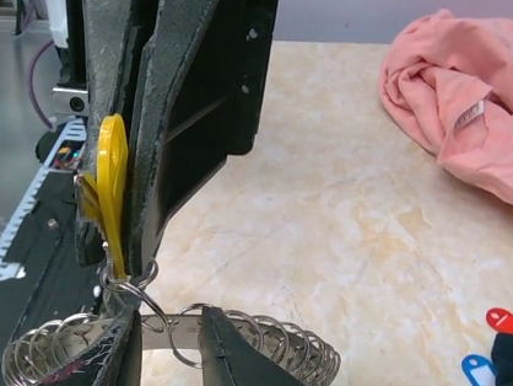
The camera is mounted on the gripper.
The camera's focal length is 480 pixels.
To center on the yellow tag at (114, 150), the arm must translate left.
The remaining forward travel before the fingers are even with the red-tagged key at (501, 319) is 133 millimetres.
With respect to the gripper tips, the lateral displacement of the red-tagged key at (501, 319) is 268 millimetres to the right.
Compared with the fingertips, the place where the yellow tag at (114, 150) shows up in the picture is higher.
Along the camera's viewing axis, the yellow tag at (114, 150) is 101 millimetres out.
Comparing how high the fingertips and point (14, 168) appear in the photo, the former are lower.
